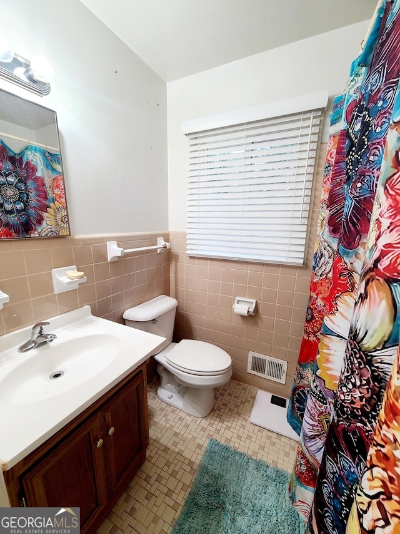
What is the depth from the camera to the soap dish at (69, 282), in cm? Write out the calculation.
Edges: (52, 283), (86, 277)
Real size across the view: about 17.2 cm
Size in pixels = sqrt((86 - 52)^2 + (283 - 277)^2) = 35 px
Focal length: about 200 px
Depth = focal length * real size / size in pixels = 200 * 17.2 / 35 = 98.3 cm
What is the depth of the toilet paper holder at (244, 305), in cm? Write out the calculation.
Edges: (232, 307), (256, 307)
Real size across the view: about 18.5 cm
Size in pixels = 256 - 232 = 24 px
Depth = focal length * real size / size in pixels = 200 * 18.5 / 24 = 154.2 cm
